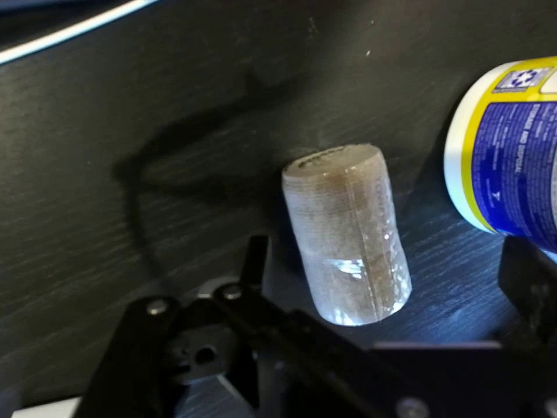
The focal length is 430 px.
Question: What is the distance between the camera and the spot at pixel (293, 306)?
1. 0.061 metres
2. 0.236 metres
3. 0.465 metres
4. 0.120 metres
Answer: 2.

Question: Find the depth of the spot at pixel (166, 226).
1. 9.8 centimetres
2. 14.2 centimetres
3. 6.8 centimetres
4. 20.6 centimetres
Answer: 4.

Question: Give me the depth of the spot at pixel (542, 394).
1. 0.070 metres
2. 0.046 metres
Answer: 1.

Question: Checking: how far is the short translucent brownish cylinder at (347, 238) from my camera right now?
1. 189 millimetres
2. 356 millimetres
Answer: 1.

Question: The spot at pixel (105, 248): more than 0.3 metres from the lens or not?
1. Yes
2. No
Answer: 2.

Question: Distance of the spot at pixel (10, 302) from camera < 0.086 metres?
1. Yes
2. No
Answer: 2.

